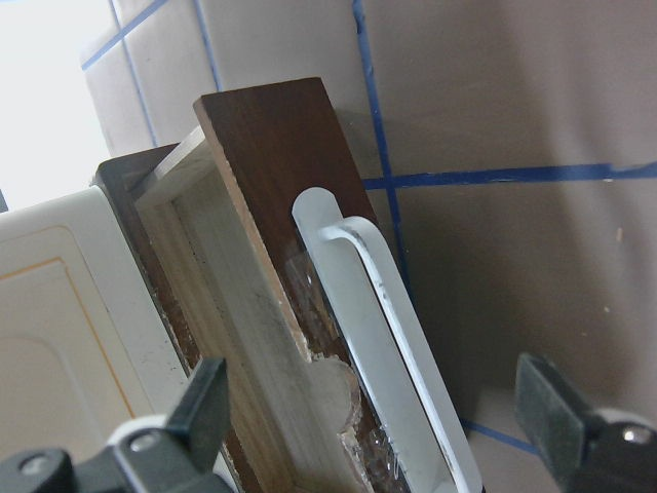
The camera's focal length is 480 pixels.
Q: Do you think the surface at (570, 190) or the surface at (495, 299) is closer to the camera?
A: The surface at (570, 190).
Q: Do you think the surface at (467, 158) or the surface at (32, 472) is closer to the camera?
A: The surface at (32, 472).
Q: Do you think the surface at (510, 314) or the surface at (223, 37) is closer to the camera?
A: The surface at (510, 314).
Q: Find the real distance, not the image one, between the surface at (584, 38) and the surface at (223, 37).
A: 37 cm.
